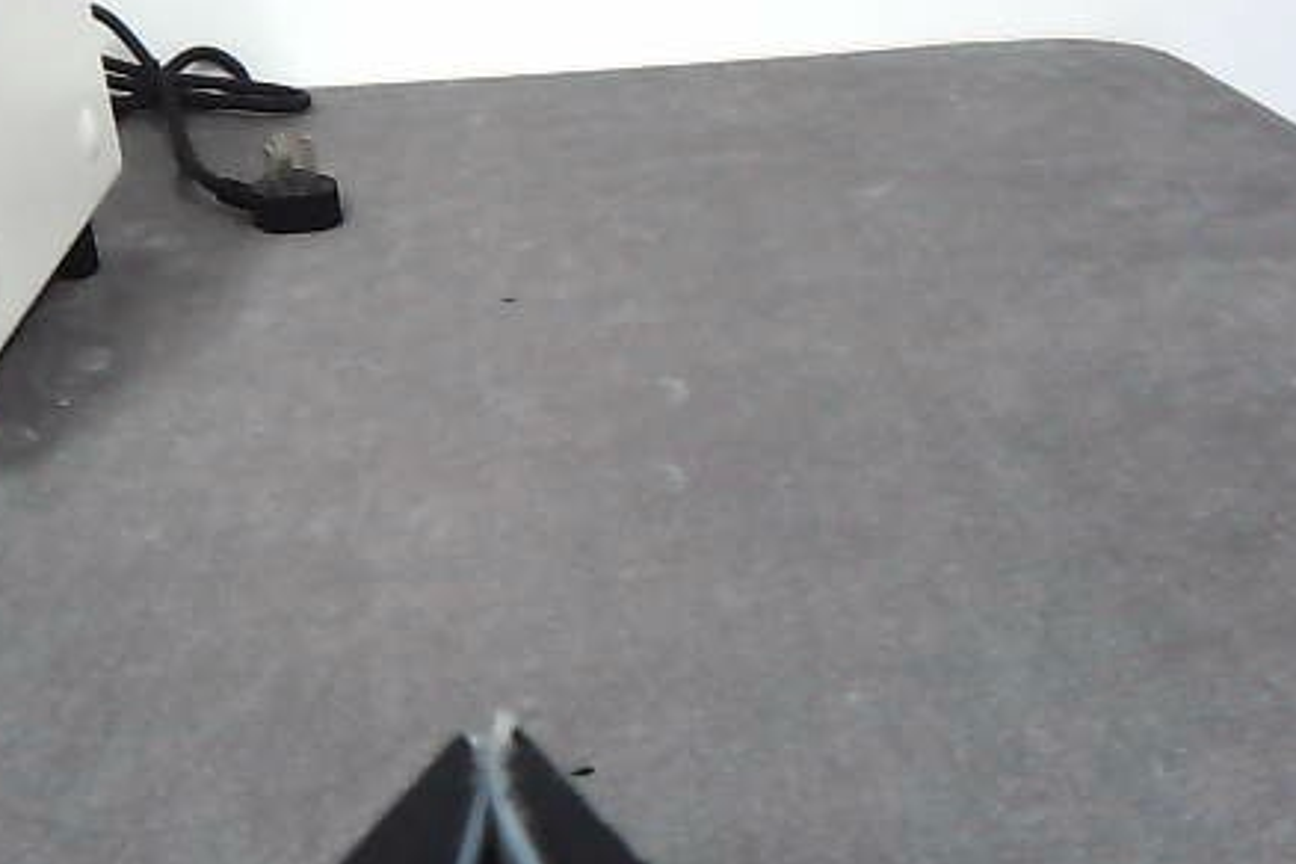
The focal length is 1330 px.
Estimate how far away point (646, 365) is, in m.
0.449
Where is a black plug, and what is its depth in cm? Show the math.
Location: (294, 193)
Edges: (258, 183), (335, 183)
Size in the image = 335 - 258 = 77 px
Real size ≈ 3.3 cm
Depth = focal length × real size / size in the image = 1330 × 3.3 / 77 = 57.0 cm
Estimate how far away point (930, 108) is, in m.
0.656
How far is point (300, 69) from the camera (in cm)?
73.0
